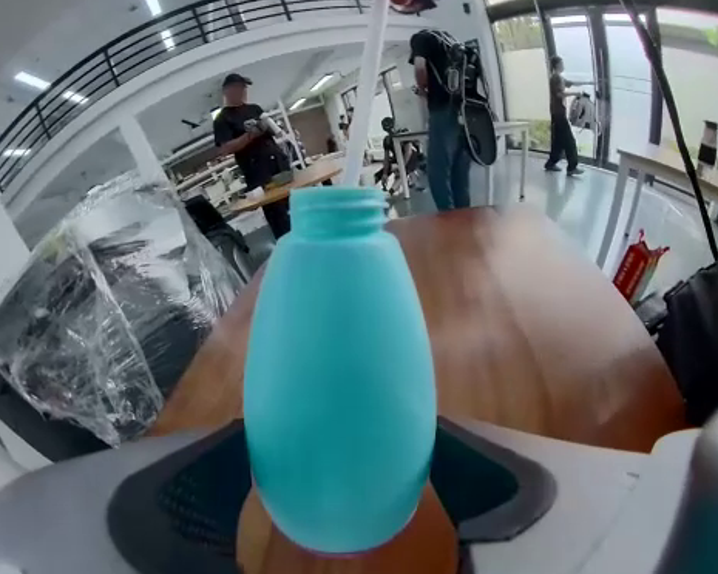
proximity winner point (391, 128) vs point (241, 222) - point (391, 128)
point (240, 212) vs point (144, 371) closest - point (144, 371)
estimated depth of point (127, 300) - 0.3 m
